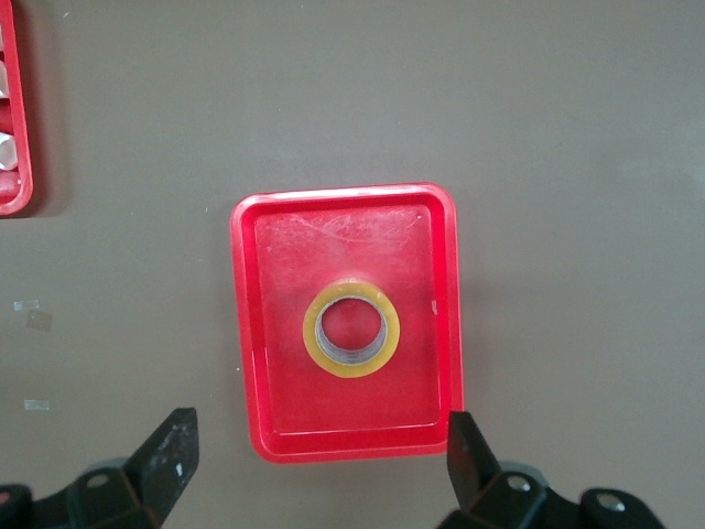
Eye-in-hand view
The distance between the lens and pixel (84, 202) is 528 millimetres.
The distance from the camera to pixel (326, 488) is 564 millimetres.
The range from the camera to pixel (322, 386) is 551 millimetres.
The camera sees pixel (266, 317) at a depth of 542 millimetres.
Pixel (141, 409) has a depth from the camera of 553 millimetres.
